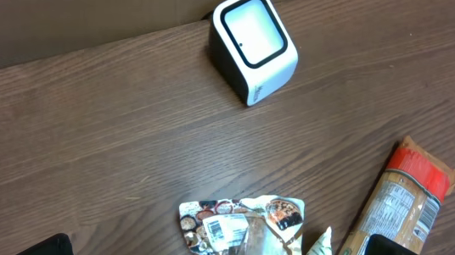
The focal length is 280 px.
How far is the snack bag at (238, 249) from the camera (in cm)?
33.6
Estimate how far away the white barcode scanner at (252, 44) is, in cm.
38.2
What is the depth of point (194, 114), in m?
0.397
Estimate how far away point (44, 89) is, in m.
0.386
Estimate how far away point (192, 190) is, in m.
0.366
